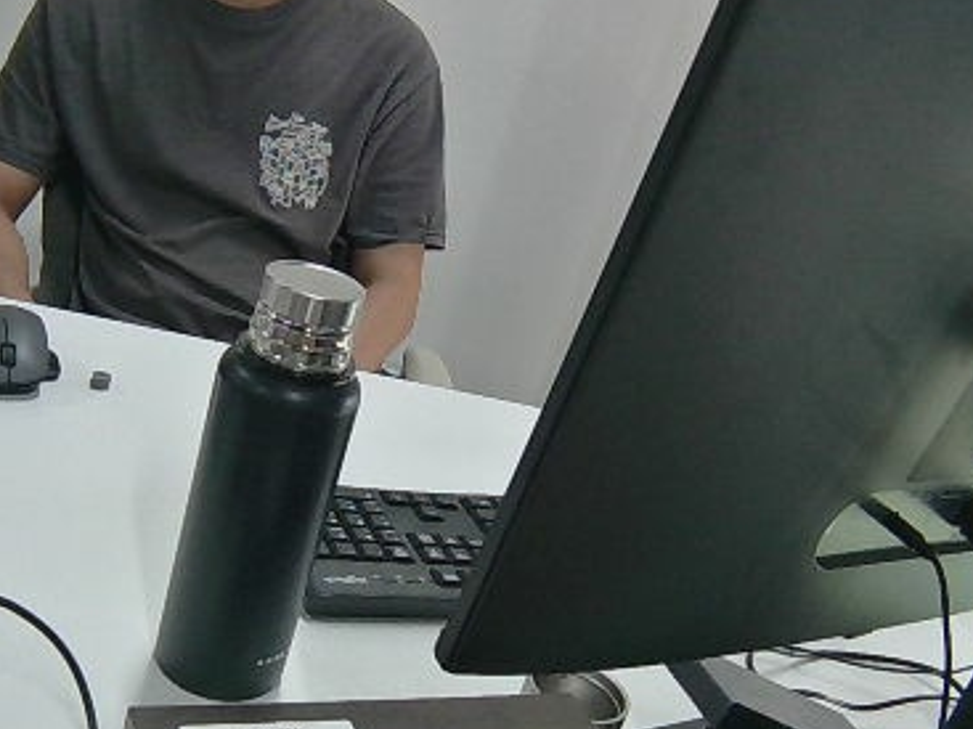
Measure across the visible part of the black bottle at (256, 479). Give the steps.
True span: about 6.6 cm
Edge pixels: (196, 464), (327, 497)
Apparent span = sqrt((327 - 196)^2 + (497 - 464)^2) = 135 px
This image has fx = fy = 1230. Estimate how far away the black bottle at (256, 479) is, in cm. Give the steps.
Depth = focal length * true span / apparent span = 1230 * 6.6 / 135 = 60.1 cm
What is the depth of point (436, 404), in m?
1.075
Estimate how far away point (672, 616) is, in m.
0.526
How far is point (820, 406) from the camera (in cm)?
48.3
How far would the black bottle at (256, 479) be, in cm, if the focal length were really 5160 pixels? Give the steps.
Depth = focal length * true span / apparent span = 5160 * 6.6 / 135 = 252.3 cm
